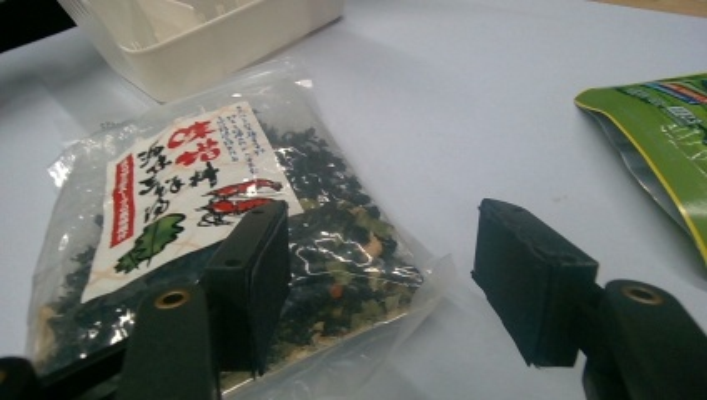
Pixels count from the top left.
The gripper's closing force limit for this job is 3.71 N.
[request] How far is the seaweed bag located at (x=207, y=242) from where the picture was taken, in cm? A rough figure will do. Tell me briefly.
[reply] Depth: 16 centimeters.
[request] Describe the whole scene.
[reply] A white tabletop holds a clear plastic bag of dark, flaky dried food with a printed label on the left, and part of a green packet on the right. A pale plastic container sits behind the bag. Two black gripper fingers reach in from the bottom of the view.
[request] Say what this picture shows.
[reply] A robot gripper's two black fingers are in front of a clear bag of dried food on a white surface, with a pale container and a green packet nearby.
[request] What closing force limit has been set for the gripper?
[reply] The gripper's closing force limit is set to 3.71 N.
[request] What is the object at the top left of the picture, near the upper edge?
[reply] A cream-coloured plastic container
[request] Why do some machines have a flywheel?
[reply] A flywheel stores rotational energy and helps keep the machine turning at a steady speed.
